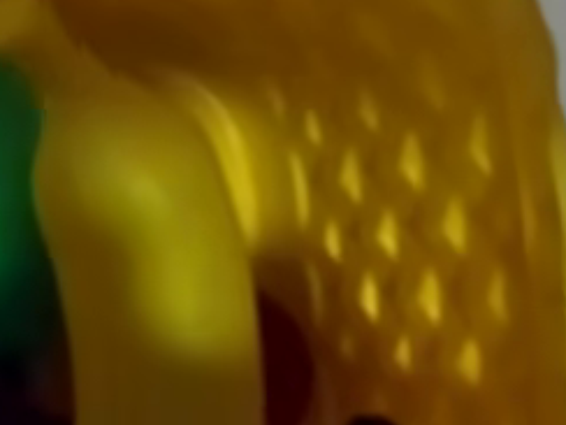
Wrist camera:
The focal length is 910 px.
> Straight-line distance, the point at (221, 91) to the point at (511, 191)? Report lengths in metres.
Between the point at (221, 91) and the point at (511, 191), the distance is 0.085 m.
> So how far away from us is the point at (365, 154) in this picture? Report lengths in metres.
The z-distance from the camera to the point at (365, 154) is 0.203 m.
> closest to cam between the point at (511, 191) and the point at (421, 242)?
The nearer to the camera, of the point at (511, 191) and the point at (421, 242), is the point at (511, 191).
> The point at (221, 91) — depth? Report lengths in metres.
The depth of the point at (221, 91) is 0.223 m.
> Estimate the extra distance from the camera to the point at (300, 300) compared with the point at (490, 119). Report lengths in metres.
The additional distance from the camera to the point at (300, 300), beyond the point at (490, 119), is 0.060 m.
